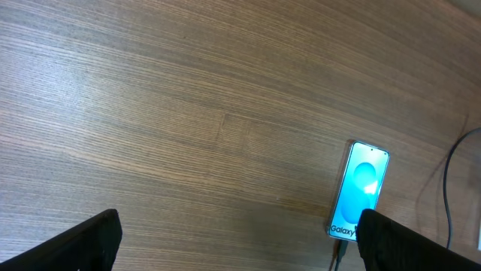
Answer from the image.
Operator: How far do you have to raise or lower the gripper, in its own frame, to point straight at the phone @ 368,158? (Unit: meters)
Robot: You'd move 0.119 meters down.
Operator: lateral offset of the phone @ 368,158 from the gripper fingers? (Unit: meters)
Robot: Something like 0.193 meters right.
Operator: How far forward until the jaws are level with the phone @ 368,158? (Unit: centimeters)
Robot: Approximately 24.5 centimeters.
